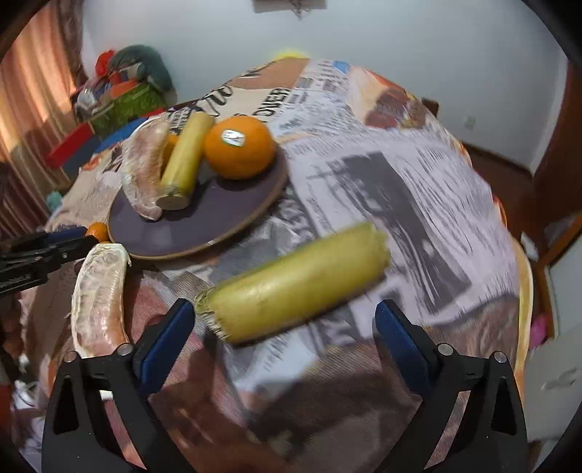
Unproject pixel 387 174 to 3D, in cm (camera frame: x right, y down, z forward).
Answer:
(10.4, -6.8, 20.4)

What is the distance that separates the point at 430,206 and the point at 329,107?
24.7 cm

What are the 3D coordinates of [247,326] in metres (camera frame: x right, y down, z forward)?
(-0.019, 0.043, 0.109)

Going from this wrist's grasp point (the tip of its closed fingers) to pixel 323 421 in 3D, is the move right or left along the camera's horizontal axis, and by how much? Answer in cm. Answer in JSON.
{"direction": "right", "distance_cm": 1.9}

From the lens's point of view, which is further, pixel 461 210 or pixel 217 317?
pixel 461 210

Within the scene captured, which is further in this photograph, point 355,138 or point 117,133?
point 117,133

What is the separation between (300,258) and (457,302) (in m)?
0.13

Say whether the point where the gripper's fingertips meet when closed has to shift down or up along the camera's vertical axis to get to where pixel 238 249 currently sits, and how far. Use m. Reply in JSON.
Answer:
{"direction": "up", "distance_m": 0.031}

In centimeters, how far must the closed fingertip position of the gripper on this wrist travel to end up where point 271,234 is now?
5.5

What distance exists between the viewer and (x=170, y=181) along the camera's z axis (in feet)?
0.56

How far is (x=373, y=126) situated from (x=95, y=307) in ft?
1.22

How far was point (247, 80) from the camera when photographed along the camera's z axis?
1.414 ft

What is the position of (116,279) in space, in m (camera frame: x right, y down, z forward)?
(-0.118, 0.027, 0.125)

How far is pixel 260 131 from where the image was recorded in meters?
0.18

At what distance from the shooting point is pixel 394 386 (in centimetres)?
9.9

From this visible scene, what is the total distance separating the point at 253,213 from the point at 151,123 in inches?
5.65

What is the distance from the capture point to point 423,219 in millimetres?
178

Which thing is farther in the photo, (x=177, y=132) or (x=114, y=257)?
(x=177, y=132)

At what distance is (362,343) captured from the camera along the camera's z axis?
4.49 inches

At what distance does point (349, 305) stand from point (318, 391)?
55 millimetres

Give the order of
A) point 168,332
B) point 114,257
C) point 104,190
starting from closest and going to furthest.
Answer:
point 168,332 → point 114,257 → point 104,190

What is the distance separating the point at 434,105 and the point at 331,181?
76.6 cm

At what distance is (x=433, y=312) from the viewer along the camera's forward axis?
0.13m

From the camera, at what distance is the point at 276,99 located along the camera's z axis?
375 mm

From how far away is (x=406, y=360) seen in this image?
0.07 metres

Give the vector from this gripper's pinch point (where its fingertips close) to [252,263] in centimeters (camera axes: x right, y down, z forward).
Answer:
(-2.3, -2.1, 2.0)

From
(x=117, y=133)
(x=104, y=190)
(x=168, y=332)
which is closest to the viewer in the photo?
(x=168, y=332)
